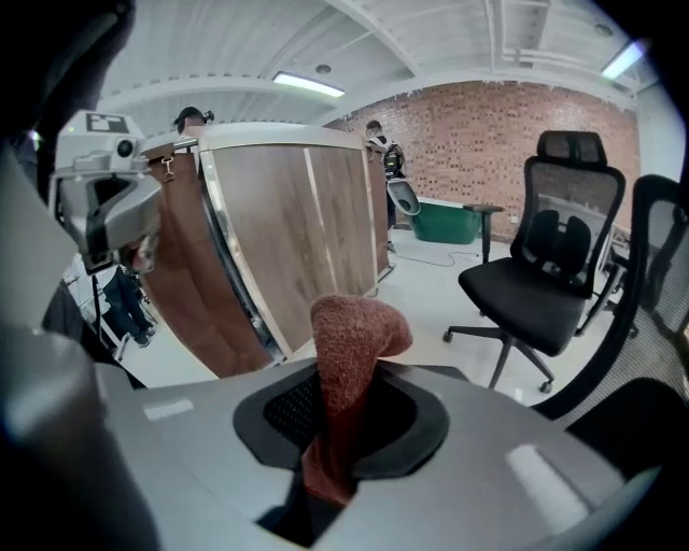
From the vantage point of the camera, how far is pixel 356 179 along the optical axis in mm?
746

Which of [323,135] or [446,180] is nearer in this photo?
[323,135]

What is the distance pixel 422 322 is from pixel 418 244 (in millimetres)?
1532

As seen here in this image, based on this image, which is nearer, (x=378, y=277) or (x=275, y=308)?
(x=275, y=308)

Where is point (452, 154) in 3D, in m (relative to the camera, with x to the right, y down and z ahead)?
(1.603, -1.843, 1.827)

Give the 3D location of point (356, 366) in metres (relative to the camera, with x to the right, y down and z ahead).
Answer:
(0.006, 0.045, 0.076)

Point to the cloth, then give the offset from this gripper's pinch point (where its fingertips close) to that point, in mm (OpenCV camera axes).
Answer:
(355, 344), offset (12, -19, -28)

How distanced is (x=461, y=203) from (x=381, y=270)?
82.28 inches

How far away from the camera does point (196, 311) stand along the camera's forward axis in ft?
1.35

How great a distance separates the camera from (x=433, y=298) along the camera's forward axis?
1.17 meters

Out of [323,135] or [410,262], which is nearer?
[323,135]

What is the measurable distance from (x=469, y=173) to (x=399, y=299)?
2.31m

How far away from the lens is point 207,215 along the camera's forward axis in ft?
1.22

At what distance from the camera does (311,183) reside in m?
0.58

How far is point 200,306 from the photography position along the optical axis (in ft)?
1.38

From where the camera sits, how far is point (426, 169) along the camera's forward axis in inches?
85.88

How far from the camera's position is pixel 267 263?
0.54 m

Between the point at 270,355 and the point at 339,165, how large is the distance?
0.92 m
